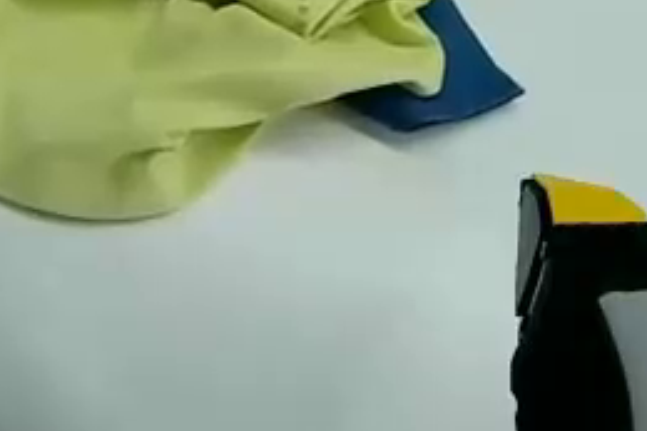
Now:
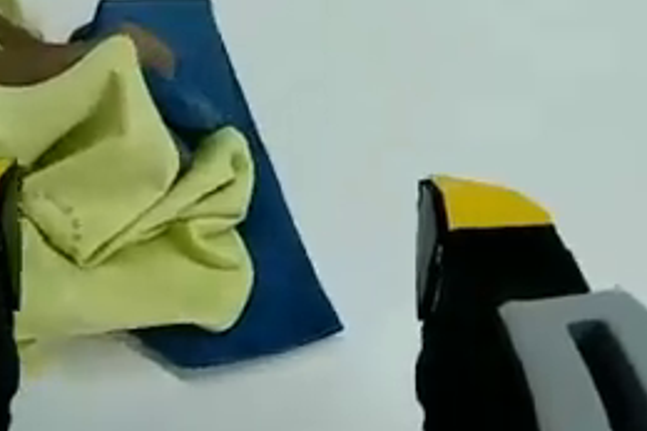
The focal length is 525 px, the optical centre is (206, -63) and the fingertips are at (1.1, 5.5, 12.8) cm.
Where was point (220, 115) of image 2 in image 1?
out of view
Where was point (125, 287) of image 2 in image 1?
[347, 54]
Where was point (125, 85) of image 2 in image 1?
out of view
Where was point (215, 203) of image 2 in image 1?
out of view
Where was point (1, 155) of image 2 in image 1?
out of view
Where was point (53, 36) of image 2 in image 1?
out of view
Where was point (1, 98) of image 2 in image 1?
out of view
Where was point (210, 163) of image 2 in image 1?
out of view
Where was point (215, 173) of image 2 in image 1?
out of view
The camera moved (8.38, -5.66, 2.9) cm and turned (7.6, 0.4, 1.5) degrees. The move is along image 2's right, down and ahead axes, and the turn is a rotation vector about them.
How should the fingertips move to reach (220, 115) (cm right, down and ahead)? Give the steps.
Same point in image 1: out of view, so can't triangulate
Estimated depth ≈ 21.3 cm
Right of the camera ≈ 0.6 cm
Down from the camera ≈ 7.5 cm
From the fingertips = (right, down, depth) - fingertips = (0.6, 7.5, 21.3) - (1.1, 5.5, 12.8) = (-0.5, 2.0, 8.5) cm
Is that point where the fingertips would close? no
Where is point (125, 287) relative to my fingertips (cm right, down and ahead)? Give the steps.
Same point in image 1: (347, 54)
Lens distortion: too large to triangulate
Estimated depth ≈ 15.5 cm
Right of the camera ≈ -2.9 cm
Down from the camera ≈ 12.4 cm
From the fingertips = (right, down, depth) - fingertips = (-2.9, 12.4, 15.5) - (1.1, 5.5, 12.8) = (-4.0, 6.9, 2.7) cm
Is that point where the fingertips would close? no
